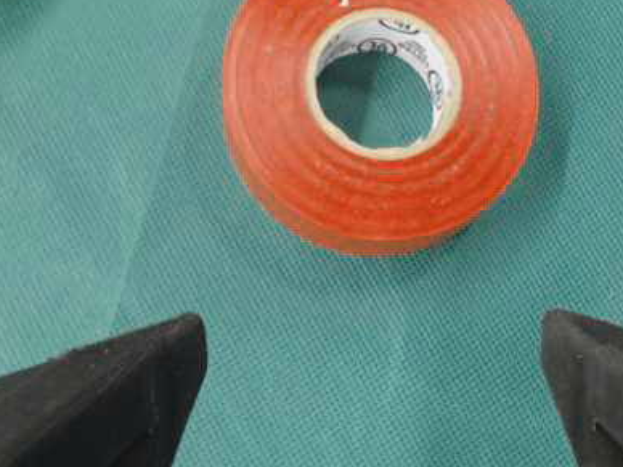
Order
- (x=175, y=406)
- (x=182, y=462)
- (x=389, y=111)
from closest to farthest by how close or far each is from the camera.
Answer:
(x=175, y=406), (x=182, y=462), (x=389, y=111)

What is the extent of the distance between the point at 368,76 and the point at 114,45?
0.203 feet

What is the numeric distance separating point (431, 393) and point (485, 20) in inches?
3.50

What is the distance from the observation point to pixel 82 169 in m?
0.249

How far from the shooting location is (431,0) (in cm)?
24.7

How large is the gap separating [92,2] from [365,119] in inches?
2.82

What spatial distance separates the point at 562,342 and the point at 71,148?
0.145m

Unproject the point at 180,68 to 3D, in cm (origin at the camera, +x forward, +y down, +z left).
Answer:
(25.8, -4.0, 3.1)

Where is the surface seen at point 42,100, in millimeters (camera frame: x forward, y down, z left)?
(253, -31, 63)

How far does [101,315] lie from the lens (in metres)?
0.241

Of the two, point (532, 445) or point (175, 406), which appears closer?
point (175, 406)

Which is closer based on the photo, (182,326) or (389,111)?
(182,326)

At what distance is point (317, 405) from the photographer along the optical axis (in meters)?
0.240

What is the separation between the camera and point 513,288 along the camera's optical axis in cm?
25.1

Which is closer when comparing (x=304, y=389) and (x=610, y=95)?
(x=304, y=389)

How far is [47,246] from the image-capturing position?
24.4 cm

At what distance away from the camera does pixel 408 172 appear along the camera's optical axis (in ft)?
0.776

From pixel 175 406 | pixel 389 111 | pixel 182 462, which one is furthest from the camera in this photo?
pixel 389 111

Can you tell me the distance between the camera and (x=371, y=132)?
258 mm

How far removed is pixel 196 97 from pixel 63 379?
0.149 metres

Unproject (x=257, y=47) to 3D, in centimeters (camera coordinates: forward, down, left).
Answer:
(24.0, -4.2, 1.2)

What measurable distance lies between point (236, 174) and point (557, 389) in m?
0.123

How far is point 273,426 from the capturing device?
238mm
